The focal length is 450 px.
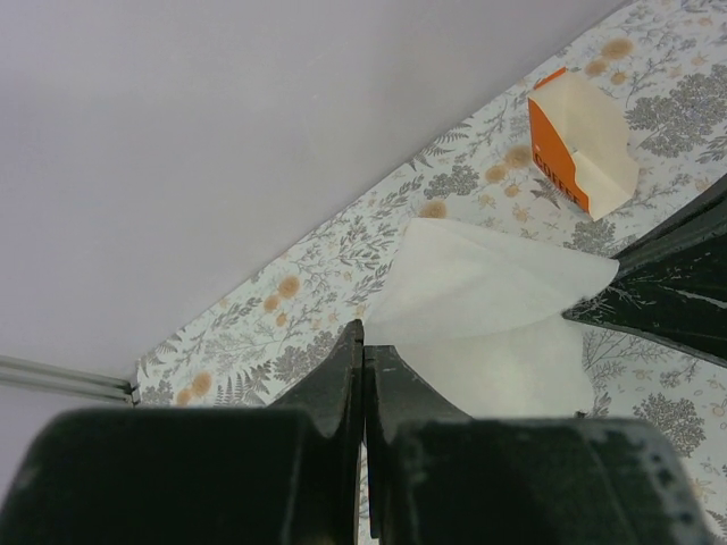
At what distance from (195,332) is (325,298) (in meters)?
0.26

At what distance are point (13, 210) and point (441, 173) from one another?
562 millimetres

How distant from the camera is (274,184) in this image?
2.164ft

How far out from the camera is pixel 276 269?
0.76 m

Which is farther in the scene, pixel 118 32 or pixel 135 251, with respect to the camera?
pixel 135 251

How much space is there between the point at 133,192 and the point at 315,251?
0.28 metres

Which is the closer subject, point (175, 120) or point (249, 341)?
point (175, 120)

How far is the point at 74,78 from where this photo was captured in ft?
1.47

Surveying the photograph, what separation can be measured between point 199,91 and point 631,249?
1.630ft

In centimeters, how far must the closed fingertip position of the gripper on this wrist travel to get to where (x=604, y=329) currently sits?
45.4

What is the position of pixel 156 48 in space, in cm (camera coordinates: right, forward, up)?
(-22.4, 46.2, 23.6)

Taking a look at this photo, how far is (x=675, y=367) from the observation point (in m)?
0.47

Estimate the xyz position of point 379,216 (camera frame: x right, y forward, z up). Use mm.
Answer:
(15, 706, 91)

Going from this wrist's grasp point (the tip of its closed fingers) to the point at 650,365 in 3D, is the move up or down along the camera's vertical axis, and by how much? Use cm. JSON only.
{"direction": "down", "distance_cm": 7.9}

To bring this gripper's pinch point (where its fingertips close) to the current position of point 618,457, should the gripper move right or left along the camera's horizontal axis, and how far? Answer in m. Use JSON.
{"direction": "right", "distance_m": 0.020}

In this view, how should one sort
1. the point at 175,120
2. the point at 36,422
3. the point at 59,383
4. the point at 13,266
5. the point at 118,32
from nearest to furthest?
the point at 118,32 < the point at 175,120 < the point at 13,266 < the point at 36,422 < the point at 59,383

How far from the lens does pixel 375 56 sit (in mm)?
578

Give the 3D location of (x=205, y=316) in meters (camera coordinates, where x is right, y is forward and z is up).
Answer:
(-0.292, 0.784, -0.075)

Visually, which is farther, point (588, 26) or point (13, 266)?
point (588, 26)

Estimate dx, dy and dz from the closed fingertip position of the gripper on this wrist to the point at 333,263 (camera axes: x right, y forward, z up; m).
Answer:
(-0.057, 0.560, 0.035)

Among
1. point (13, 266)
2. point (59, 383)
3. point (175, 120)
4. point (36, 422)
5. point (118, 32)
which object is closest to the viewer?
point (118, 32)

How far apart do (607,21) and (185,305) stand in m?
0.81

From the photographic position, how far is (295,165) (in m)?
0.65

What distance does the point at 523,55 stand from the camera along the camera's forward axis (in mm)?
683

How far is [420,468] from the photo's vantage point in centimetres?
3.3

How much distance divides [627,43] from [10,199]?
32.93 inches

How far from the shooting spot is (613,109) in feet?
1.60
